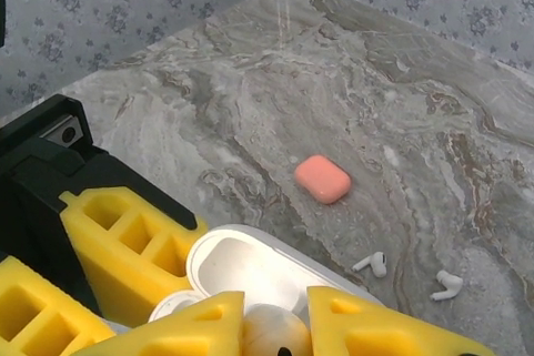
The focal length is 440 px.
Query: If this photo were cut into a left photo and a right photo, which one, right or left, would the white earbud at (453, 283) mostly be missing from?
Result: left
Query: To get the white earbud at (453, 283) out of the picture by the shortest sideways route, do I slide it right or left?
Result: right
